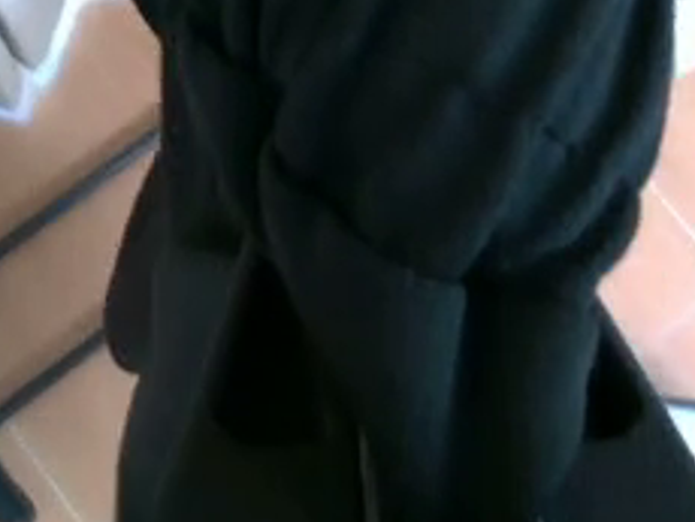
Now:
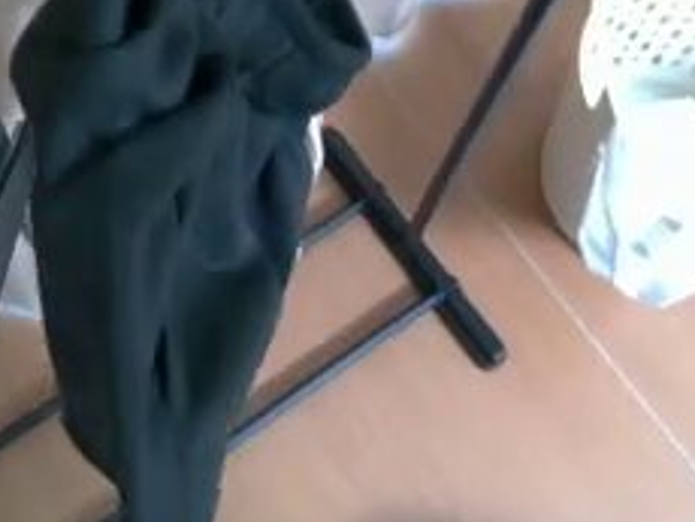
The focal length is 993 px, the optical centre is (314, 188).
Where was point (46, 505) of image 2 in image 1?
[58, 312]
